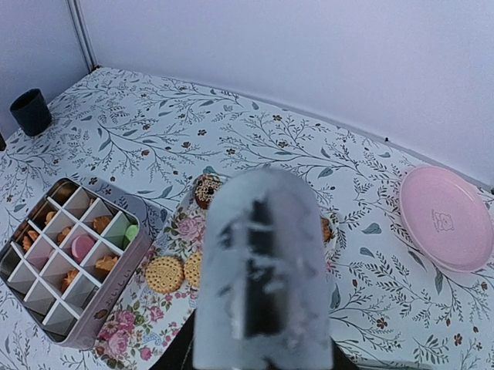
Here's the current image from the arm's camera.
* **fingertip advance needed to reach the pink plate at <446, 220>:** 21.9 centimetres
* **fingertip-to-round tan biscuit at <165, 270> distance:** 22.7 centimetres
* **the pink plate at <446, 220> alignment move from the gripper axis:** right: 32.2 centimetres and down: 11.1 centimetres
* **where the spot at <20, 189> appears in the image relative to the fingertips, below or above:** above
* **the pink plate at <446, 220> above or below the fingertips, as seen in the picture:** above
